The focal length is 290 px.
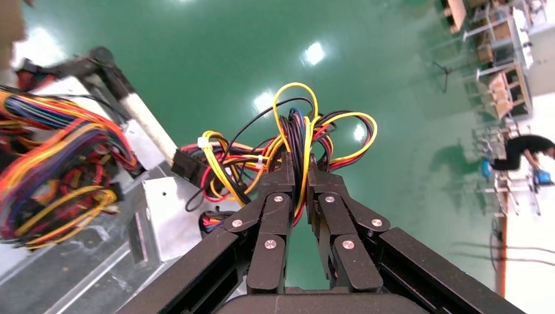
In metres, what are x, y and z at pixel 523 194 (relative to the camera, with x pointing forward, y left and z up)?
(5.845, -5.057, -0.720)

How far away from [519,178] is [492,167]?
55.1cm

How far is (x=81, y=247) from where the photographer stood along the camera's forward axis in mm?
432

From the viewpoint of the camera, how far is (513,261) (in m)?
5.305

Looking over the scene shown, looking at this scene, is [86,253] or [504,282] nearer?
[86,253]

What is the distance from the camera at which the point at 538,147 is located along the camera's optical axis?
5507 millimetres

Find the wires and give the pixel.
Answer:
[297,138]

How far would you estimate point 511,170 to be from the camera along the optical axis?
5.848 metres

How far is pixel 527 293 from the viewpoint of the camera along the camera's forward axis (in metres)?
4.862

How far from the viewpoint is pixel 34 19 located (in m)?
0.543

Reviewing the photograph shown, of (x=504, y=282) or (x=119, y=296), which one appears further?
(x=504, y=282)

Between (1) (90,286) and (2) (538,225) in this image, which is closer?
(1) (90,286)

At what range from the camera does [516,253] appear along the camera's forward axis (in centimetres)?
535.9

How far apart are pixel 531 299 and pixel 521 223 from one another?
1510 mm

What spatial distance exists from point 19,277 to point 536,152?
7.524 m

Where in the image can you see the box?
[167, 216]

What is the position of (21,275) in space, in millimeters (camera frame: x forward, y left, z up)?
(382, 347, -156)

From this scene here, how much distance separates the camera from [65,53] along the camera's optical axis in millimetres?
556

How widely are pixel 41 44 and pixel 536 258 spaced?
23.402 feet
